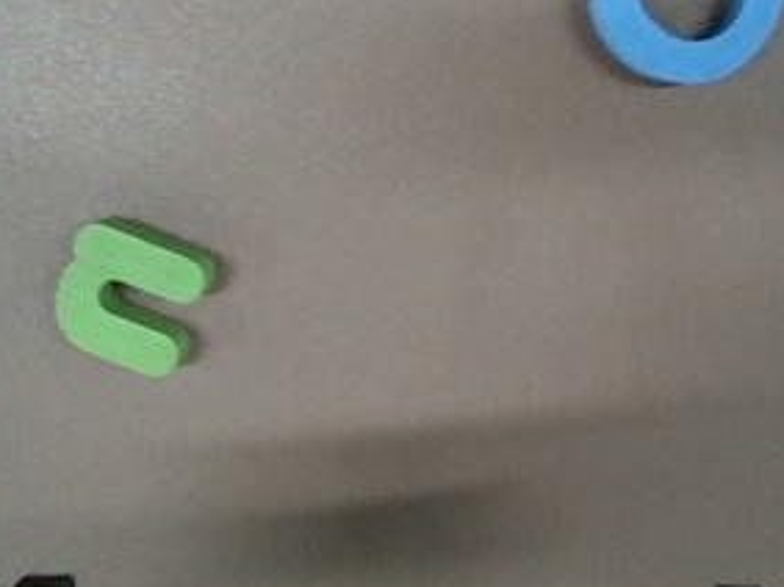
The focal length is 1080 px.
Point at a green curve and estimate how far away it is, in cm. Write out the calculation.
Pixel: (87, 303)
Edges: (107, 362), (157, 230)
Size in pixels = sqrt((157 - 107)^2 + (362 - 230)^2) = 141 px
Real size ≈ 2.6 cm
Depth = focal length * real size / size in pixels = 1080 * 2.6 / 141 = 19.9 cm
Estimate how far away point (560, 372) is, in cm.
20.1
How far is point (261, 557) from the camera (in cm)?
20.6
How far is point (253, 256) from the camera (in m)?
0.197
